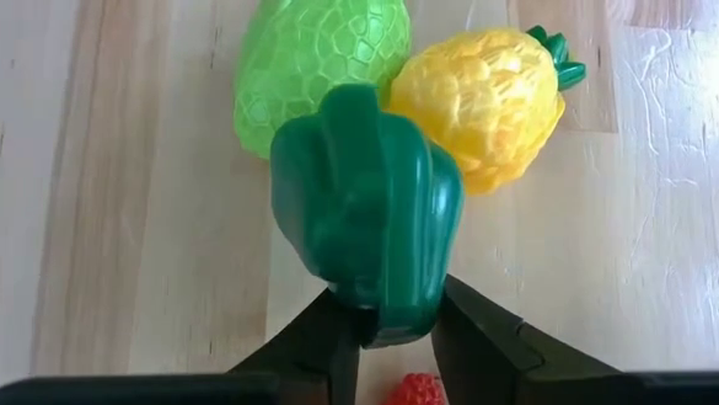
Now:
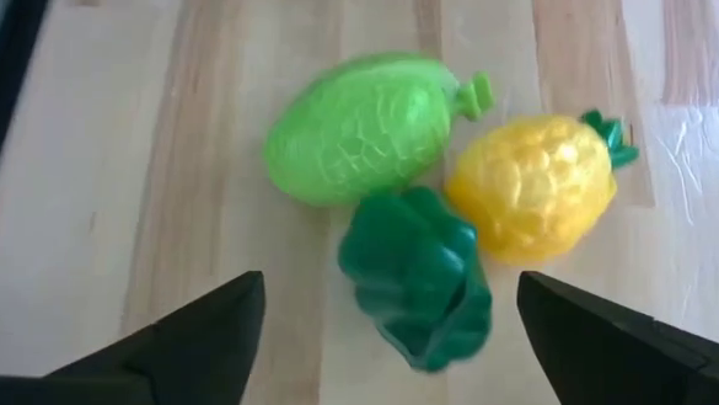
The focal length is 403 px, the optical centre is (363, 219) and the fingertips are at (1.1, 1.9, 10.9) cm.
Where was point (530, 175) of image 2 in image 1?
[469, 87]
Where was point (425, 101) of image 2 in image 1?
[383, 12]
